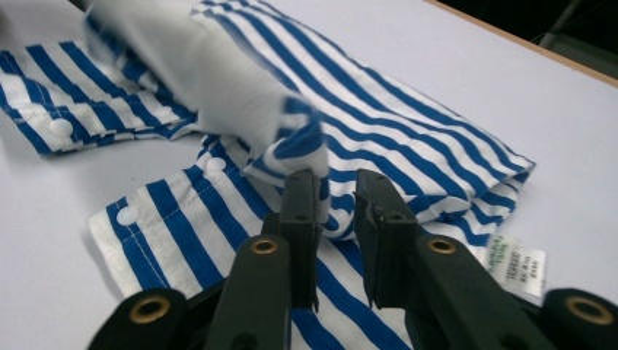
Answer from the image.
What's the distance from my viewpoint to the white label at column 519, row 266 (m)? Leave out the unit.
0.158
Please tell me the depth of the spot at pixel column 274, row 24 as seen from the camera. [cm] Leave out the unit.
24.7
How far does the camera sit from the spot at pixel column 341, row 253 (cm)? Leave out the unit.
14.0
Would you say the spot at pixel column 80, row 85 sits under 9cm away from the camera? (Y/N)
N
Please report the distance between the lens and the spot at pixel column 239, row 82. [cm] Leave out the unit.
14.3
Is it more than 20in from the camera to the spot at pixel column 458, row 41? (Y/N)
N
